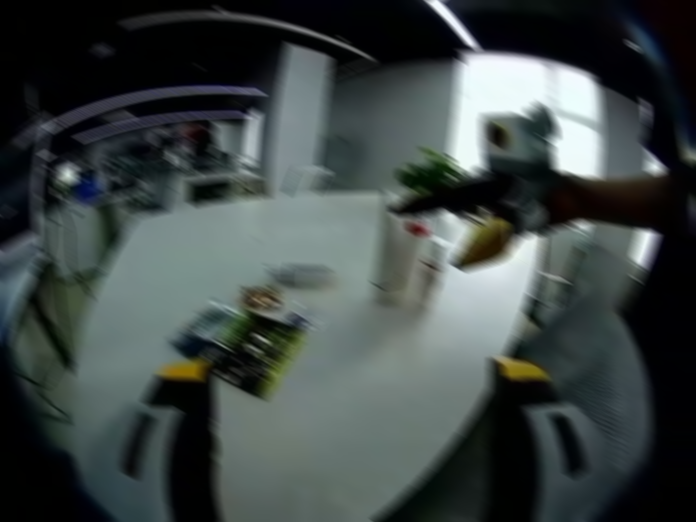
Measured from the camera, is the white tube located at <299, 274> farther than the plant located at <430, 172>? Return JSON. {"result": false}
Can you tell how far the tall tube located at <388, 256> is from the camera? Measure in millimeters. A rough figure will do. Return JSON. {"result_mm": 348}
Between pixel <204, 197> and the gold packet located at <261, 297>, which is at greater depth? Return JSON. {"result": "pixel <204, 197>"}
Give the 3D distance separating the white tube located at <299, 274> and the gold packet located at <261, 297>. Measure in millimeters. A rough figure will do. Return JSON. {"result_mm": 81}
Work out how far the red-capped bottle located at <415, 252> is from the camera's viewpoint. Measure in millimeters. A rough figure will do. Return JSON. {"result_mm": 376}
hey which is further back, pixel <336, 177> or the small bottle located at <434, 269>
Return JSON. {"result": "pixel <336, 177>"}
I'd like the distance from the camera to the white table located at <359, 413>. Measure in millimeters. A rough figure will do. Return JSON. {"result_mm": 198}
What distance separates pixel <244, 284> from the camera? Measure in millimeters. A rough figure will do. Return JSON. {"result_mm": 385}
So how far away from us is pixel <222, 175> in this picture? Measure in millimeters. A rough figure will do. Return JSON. {"result_mm": 2255}
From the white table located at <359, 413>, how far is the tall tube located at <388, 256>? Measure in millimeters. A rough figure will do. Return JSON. {"result_mm": 228}
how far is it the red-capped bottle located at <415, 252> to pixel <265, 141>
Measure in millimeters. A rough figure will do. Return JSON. {"result_mm": 2978}
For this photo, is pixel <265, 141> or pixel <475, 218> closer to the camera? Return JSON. {"result": "pixel <475, 218>"}
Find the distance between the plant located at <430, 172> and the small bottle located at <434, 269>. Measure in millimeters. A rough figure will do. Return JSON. {"result_mm": 841}
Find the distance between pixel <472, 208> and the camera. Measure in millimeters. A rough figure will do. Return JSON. {"result_mm": 237}
